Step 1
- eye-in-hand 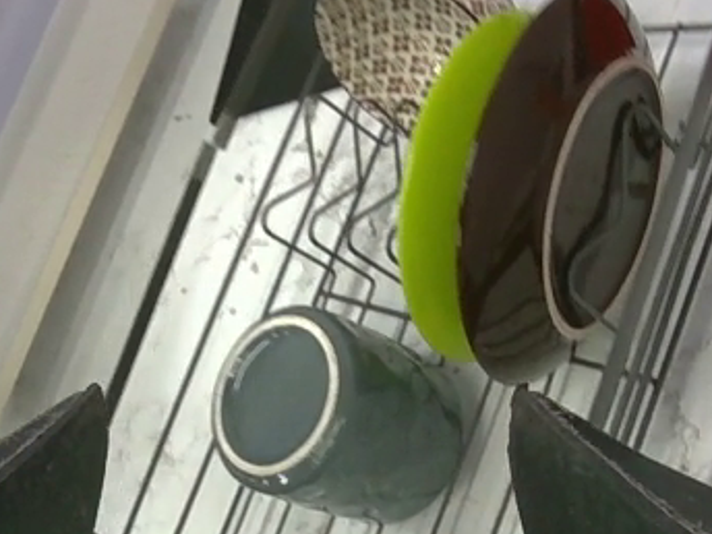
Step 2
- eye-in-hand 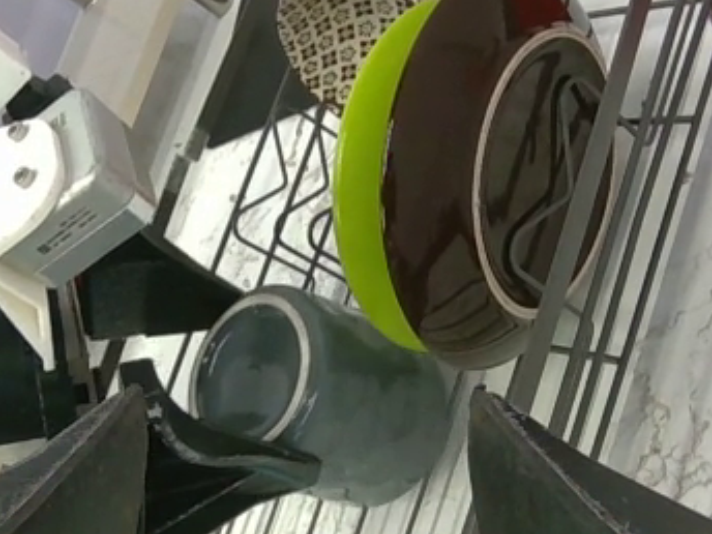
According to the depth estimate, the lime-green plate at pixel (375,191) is 297 millimeters from the camera.
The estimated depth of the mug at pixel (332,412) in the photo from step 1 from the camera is 325 millimeters.
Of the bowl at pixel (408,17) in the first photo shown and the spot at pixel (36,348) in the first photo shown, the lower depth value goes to the bowl at pixel (408,17) in the first photo shown.
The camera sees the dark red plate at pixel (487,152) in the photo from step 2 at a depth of 283 millimeters.
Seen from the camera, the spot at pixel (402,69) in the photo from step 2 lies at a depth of 299 millimeters.
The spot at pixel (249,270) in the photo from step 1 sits 565 millimeters from the camera.
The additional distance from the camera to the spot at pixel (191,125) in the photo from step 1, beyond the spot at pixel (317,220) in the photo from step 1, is 143 millimeters.
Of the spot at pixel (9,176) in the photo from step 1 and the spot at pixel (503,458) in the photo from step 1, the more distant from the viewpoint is the spot at pixel (9,176) in the photo from step 1.
